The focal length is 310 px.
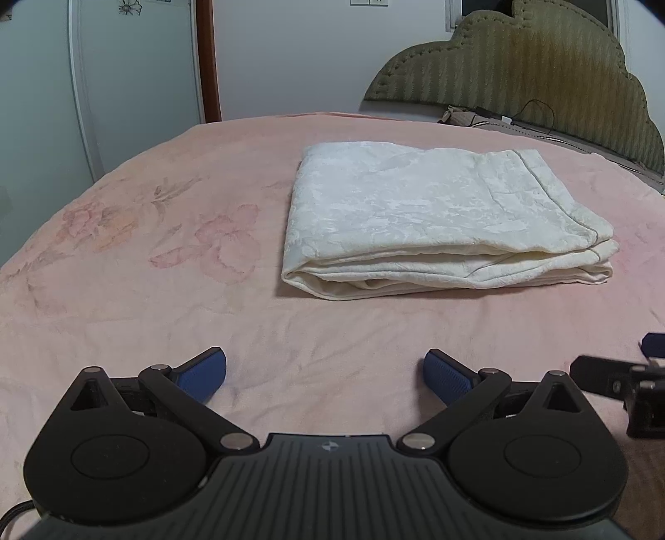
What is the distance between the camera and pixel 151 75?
77.1 centimetres

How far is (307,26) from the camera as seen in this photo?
41.00 inches

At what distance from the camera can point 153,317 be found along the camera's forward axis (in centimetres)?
18.1

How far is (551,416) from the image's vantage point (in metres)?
0.061

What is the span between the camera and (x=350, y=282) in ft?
0.673

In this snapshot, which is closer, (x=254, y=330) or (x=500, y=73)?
(x=254, y=330)

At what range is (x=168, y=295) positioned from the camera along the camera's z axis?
7.80 inches

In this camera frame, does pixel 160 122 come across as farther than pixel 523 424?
Yes

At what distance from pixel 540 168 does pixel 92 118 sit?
989 mm

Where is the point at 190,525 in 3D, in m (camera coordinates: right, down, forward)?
(-0.023, 0.041, 0.037)

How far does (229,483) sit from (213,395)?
4.32 inches

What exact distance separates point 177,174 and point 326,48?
3.900ft

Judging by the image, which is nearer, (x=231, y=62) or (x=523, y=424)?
(x=523, y=424)

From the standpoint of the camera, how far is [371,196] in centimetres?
26.2

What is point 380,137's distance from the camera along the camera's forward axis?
488mm

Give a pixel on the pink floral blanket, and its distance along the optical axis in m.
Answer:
(124,291), 0.196 m

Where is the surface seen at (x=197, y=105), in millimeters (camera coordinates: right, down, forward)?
(-568, -772, 1115)

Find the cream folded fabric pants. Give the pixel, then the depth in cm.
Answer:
(416, 219), 20.6 cm

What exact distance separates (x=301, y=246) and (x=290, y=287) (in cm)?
3.4
